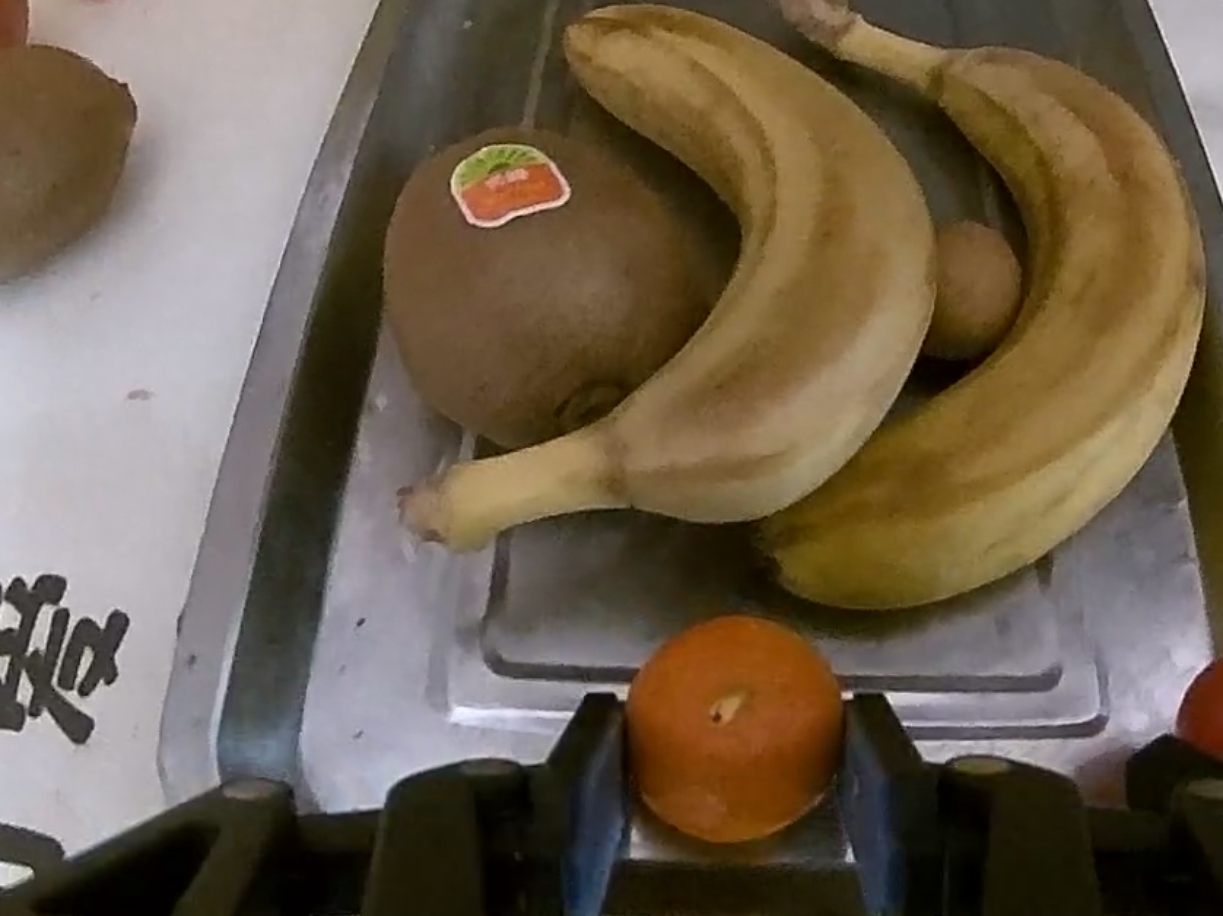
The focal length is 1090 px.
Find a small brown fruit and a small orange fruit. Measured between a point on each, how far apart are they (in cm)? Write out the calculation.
Small brown fruit: at (977, 292), depth ≈ 19.9 cm
Small orange fruit: at (736, 727), depth ≈ 13.2 cm
Gap across the image ≈ 7.9 cm
Depth gap = 19.9 - 13.2 = 6.7 cm
Distance = √(gap across the image² + depth gap²) = √(7.9² + 6.7²) = 10.4 cm
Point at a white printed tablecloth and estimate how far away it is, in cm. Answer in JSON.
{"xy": [40, 501], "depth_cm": 18.8}
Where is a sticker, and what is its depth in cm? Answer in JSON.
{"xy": [508, 185], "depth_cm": 17.1}
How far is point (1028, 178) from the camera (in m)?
0.220
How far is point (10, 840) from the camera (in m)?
0.153
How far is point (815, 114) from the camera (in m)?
0.202
